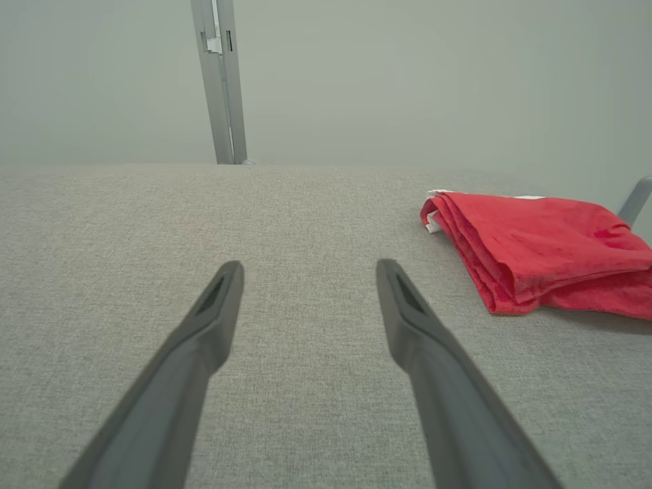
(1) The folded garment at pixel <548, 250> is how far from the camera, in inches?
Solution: about 9.5 in
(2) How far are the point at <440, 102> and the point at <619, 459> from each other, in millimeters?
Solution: about 614 mm
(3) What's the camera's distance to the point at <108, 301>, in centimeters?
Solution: about 22.1 cm
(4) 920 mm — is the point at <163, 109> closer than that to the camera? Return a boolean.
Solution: true
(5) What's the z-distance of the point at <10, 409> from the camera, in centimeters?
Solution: about 16.2 cm
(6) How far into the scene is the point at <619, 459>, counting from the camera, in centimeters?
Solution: about 17.4 cm
